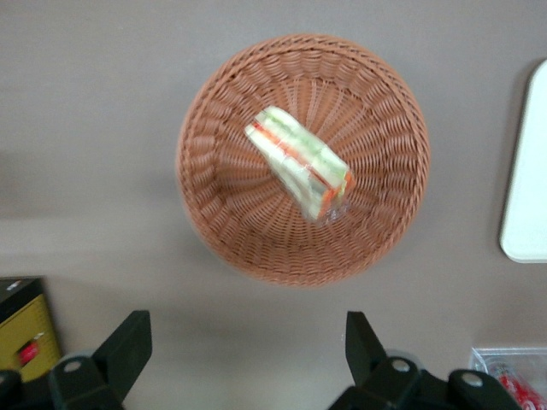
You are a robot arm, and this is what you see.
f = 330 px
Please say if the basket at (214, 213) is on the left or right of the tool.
I'm going with left.
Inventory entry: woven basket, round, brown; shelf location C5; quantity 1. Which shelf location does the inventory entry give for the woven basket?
Shelf location C5
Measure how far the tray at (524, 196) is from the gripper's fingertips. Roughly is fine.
approx 45 centimetres
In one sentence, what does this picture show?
It shows a gripper's view from above of a wrapped, sandwich-like item in a round wicker basket on a grey surface.
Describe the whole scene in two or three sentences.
A round, brown woven basket sits on a plain grey surface with a wrapped, sandwich-like item inside it. Two black gripper fingers reach in from the bottom edge. Parts of a white object with rounded corners, a yellow and black box, and a clear package with something red in it show at the edges.
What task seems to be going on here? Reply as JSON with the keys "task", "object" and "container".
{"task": "picking up an item from a container or placing it there", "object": "wrapped sandwich-like item", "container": "round woven basket"}
